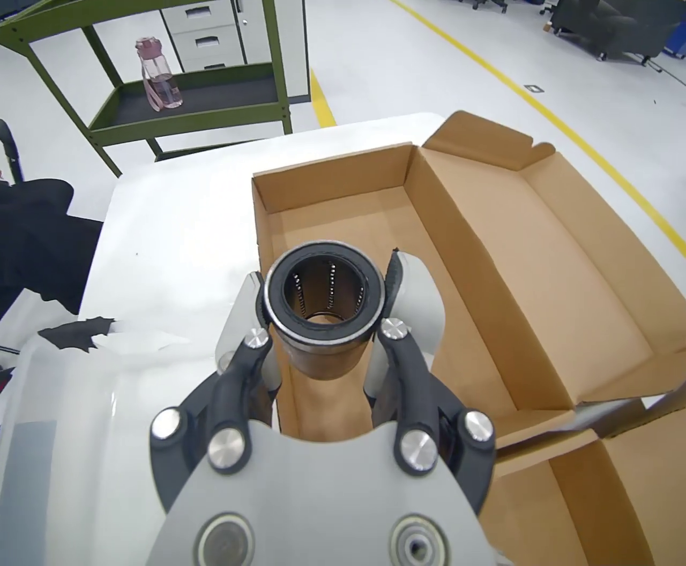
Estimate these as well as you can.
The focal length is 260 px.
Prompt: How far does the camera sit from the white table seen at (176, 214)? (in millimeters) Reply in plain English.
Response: In this image, the depth of the white table seen at (176, 214) is roughly 378 mm.

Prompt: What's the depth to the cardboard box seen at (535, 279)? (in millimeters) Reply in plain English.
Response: The camera sees the cardboard box seen at (535, 279) at a depth of 234 mm.

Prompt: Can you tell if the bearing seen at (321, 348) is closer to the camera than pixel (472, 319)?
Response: Yes.

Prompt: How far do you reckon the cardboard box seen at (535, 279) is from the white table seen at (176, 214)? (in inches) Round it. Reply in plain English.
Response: The distance separating the cardboard box seen at (535, 279) and the white table seen at (176, 214) is roughly 18 in.

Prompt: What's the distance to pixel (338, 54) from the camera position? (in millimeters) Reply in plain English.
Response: Along the camera's viewing axis, pixel (338, 54) is 1992 mm out.

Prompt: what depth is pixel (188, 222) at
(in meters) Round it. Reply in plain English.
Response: The depth of pixel (188, 222) is 0.37 m.

